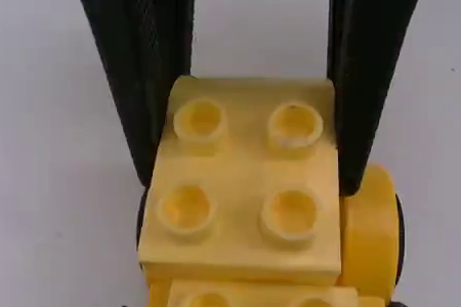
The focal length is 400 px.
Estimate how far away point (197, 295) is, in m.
0.07
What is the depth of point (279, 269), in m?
0.06
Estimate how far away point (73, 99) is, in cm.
15.2
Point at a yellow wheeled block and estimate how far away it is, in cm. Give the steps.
Pixel: (242, 206)
Opposite edges: (152, 178), (338, 182)
Size in pixels = sqrt((338 - 152)^2 + (182 - 178)^2) = 186 px
True size ≈ 3.2 cm
Depth = focal length * true size / size in pixels = 400 * 3.2 / 186 = 6.9 cm
